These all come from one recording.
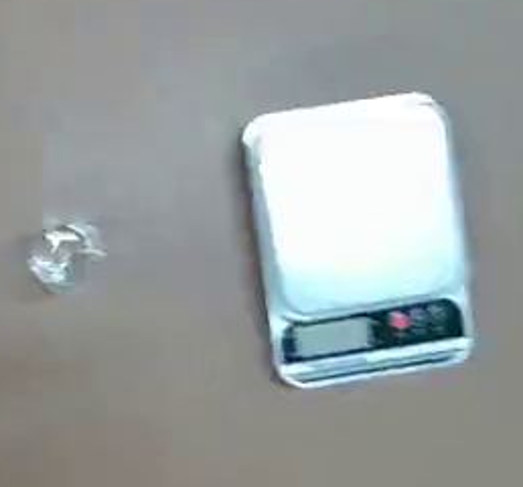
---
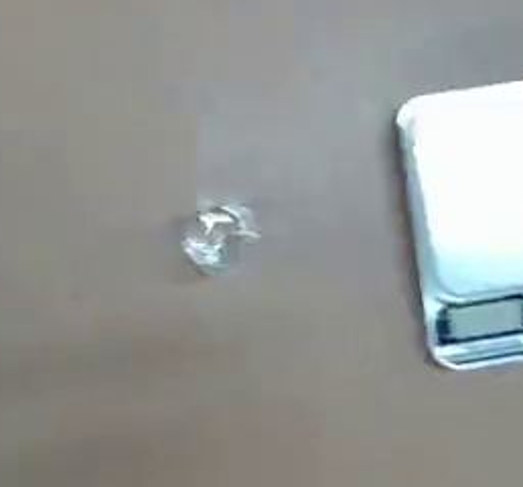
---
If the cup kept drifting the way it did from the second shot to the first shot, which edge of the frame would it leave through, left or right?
left
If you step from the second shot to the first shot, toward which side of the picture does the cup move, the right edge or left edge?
left edge
